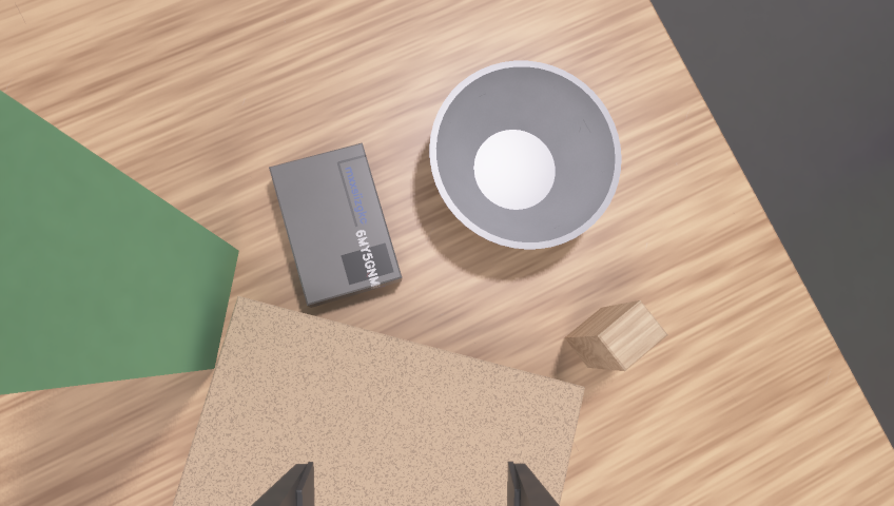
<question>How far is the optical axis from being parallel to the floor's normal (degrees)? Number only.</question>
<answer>10</answer>
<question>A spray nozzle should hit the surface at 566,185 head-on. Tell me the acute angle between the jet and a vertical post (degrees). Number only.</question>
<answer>48</answer>
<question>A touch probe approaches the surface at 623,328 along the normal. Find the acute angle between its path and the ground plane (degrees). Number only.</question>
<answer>90</answer>
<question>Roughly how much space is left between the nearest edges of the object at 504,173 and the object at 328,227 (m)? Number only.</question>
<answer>0.031</answer>
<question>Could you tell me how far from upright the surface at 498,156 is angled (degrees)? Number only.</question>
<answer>90</answer>
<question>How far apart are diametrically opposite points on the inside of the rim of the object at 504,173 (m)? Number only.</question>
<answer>0.087</answer>
